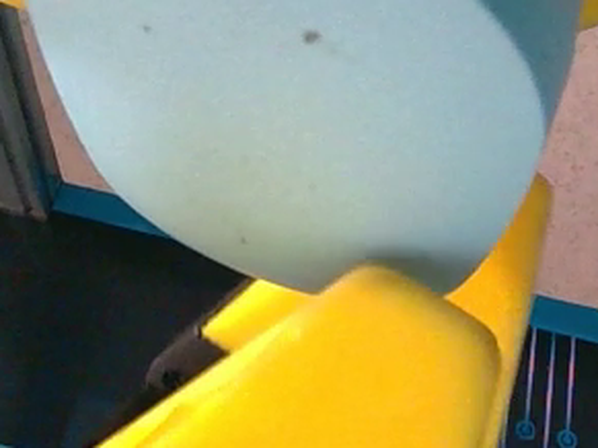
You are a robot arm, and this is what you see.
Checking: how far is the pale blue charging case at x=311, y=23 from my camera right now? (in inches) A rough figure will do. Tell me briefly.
2 in, roughly.
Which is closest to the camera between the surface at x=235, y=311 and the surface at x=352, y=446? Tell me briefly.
It's the surface at x=352, y=446.
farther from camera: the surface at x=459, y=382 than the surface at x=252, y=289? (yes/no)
no
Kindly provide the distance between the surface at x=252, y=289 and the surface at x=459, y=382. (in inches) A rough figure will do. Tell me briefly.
3 in or so.
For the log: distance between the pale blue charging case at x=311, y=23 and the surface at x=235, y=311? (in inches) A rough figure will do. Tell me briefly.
Roughly 3 in in a straight line.
